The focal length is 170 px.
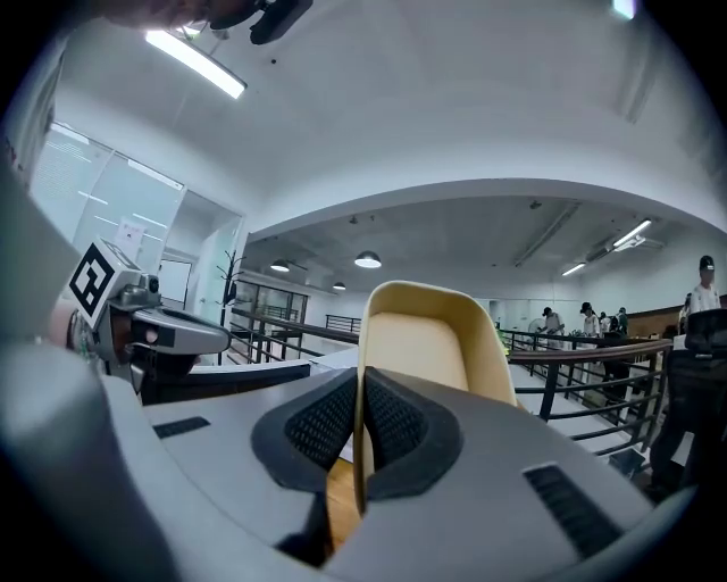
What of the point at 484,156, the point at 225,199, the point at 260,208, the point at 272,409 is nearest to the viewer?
the point at 272,409

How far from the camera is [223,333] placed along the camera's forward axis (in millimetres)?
156

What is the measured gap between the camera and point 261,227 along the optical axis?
2.152 m

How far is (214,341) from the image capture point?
0.145 metres

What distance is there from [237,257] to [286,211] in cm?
96.1

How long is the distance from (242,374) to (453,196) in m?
1.576

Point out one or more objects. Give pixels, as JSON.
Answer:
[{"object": "container", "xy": [423, 341]}]

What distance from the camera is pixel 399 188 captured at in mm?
1241

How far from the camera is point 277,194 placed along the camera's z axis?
7.035 ft

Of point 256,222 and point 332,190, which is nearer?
point 332,190

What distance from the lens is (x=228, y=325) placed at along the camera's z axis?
6.491 ft

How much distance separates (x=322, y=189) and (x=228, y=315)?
2029 millimetres

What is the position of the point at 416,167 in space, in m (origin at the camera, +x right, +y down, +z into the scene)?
(0.413, -0.981, 1.202)

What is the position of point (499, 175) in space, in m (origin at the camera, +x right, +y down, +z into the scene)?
(0.937, -0.789, 0.894)

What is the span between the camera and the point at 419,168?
3.890 feet

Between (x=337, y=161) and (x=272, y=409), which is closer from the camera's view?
(x=272, y=409)

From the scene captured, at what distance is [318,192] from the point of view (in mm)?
1696

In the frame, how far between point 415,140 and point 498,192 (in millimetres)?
867
